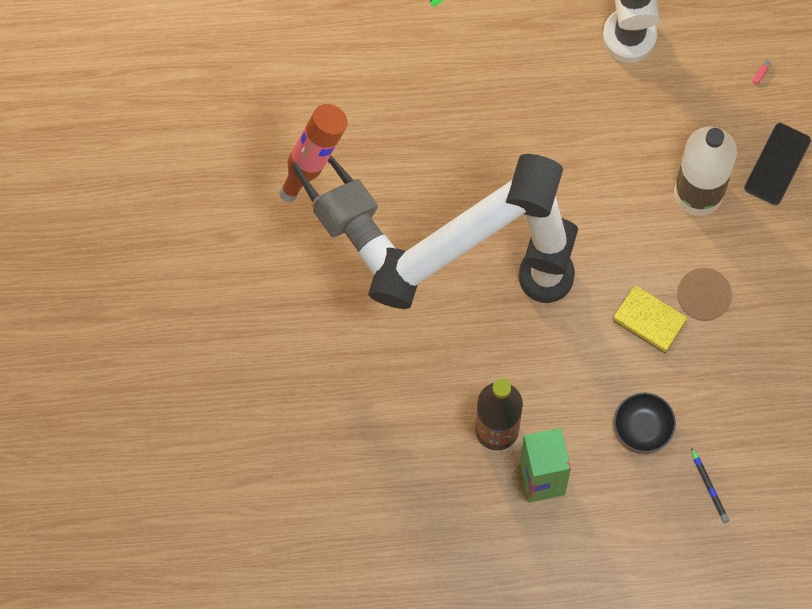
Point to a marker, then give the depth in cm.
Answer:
[710,487], 538.4 cm

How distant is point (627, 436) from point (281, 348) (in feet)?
2.040

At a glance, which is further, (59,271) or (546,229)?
(59,271)

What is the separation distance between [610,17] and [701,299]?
53.9 cm

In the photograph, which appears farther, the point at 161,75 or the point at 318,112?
the point at 161,75

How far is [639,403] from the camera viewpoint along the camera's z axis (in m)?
5.425

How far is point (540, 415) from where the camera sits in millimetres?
5430

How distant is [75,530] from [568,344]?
914mm

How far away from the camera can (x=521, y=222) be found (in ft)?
18.122

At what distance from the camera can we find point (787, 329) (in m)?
5.470

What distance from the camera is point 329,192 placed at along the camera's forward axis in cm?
517.5

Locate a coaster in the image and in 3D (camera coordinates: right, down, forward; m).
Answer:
(704, 293), at (0.522, -0.019, 5.484)

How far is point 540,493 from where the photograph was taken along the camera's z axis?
5332 millimetres

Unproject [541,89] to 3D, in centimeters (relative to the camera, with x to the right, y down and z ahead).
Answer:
(24.3, -38.5, 559.0)

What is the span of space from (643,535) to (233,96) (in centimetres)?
107.1

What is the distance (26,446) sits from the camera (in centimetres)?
541.7

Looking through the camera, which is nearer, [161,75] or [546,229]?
[546,229]

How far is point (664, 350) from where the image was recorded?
5444mm

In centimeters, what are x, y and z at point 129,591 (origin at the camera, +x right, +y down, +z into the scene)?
(-47.2, 49.1, 534.9)
